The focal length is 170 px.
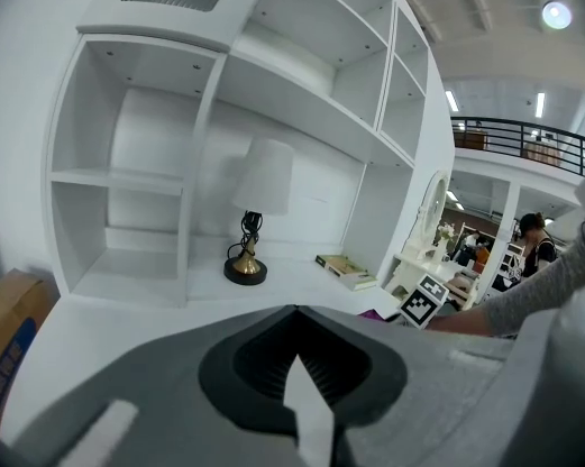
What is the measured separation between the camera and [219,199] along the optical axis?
50.4cm

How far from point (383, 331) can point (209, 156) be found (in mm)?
543

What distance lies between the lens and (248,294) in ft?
1.393

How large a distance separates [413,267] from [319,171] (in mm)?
1099

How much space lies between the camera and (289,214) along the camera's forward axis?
0.648 m

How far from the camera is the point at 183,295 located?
0.312 meters

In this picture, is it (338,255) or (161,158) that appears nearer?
(161,158)

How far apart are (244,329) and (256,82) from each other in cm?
41.4

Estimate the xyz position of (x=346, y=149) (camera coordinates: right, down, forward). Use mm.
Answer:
(216, -332, 610)

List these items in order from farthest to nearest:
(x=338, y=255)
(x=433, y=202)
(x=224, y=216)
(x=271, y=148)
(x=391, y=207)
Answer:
(x=433, y=202)
(x=338, y=255)
(x=391, y=207)
(x=224, y=216)
(x=271, y=148)

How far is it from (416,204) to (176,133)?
5.127 ft

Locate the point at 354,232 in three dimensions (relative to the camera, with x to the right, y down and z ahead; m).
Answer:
(0.299, -0.001, 0.795)

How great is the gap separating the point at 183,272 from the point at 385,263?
0.727 metres

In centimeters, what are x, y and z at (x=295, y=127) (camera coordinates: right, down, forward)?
(1.1, -36.0, 51.2)

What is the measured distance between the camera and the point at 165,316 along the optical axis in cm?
28.5

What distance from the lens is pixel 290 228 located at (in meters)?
0.673

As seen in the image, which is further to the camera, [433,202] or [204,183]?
[433,202]

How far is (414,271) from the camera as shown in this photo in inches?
44.54

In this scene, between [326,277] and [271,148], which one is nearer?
[271,148]

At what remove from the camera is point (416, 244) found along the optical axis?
1.295 m

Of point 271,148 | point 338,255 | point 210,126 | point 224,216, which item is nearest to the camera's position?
point 271,148

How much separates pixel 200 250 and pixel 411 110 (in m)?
0.972

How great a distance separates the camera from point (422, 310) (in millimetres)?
254
